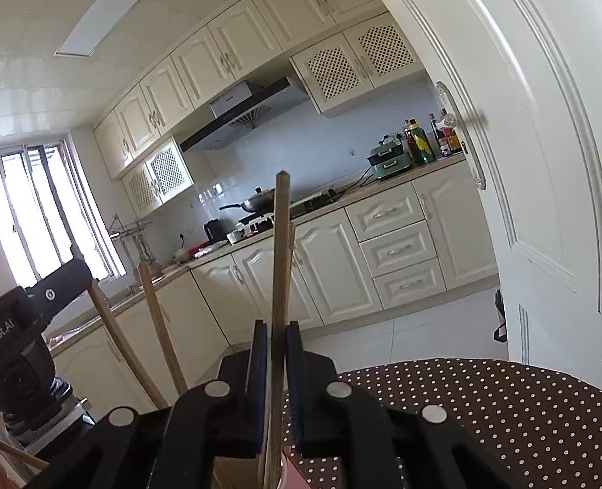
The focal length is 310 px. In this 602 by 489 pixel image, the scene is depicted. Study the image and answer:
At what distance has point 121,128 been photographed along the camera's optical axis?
2108mm

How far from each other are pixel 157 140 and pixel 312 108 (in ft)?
3.786

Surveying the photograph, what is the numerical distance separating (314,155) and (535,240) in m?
1.808

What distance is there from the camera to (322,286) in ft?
6.035

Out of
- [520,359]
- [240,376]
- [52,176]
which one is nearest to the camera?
[240,376]

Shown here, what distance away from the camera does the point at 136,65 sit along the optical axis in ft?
5.696

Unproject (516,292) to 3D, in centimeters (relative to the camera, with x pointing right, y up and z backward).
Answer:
(50.0, -10.5, -58.6)

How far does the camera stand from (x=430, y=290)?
65.07 inches

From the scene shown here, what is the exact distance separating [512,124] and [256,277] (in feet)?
5.695

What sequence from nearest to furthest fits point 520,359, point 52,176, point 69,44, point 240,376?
point 240,376, point 520,359, point 69,44, point 52,176

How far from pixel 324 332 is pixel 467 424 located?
1.778m

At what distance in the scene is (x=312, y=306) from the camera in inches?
75.07

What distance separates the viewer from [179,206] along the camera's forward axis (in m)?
2.592

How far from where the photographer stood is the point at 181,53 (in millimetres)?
1766

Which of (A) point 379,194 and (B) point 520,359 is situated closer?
(B) point 520,359

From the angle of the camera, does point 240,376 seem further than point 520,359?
No

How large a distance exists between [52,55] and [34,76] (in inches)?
7.81

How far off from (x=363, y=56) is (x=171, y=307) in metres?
1.959

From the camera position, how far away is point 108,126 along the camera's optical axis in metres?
2.140

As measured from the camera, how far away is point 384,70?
5.174 ft

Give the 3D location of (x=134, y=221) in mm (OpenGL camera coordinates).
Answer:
(-1429, 206, -2407)

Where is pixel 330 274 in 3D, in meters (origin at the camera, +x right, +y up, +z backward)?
(0.172, -0.175, -1.800)

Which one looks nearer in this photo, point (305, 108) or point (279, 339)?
point (279, 339)
